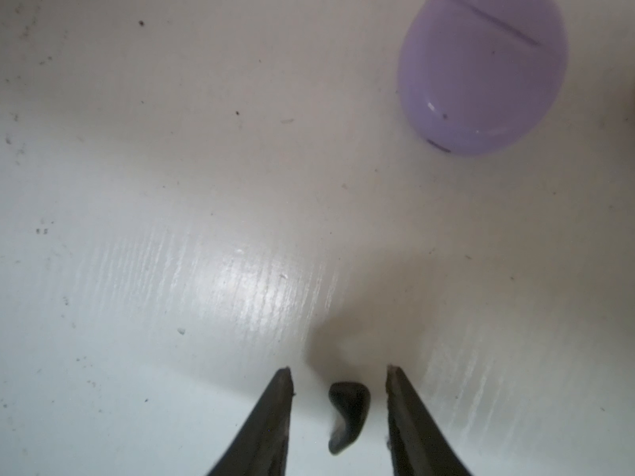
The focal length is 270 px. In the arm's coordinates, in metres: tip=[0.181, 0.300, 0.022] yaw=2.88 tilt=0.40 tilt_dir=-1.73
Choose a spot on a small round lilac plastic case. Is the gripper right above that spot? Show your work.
Small round lilac plastic case: at (484, 52)
Where the gripper would land: (338, 363)
Error right in the picture ≈ 0.042 m
Error up in the picture ≈ 0.100 m
Picture right, in the arm's axes = (cos(yaw), sin(yaw)) = (cos(2.88), sin(2.88)) = (-0.966, 0.259)
Picture up, in the arm's axes = (-sin(yaw), cos(yaw)) = (-0.259, -0.966)
Move = error right × picture right + error up × picture up = 0.042 × (-0.966, 0.259) + 0.100 × (-0.259, -0.966) = (-0.066, -0.086) m
Goal = tip + move = (0.181, 0.300) + (-0.066, -0.086) = (0.115, 0.214) m
Distance to move = √((-0.066)² + (-0.086)²) = 0.108 m
Lined up (within 0.02 m)? 0.108 ≥ 0.02, so no
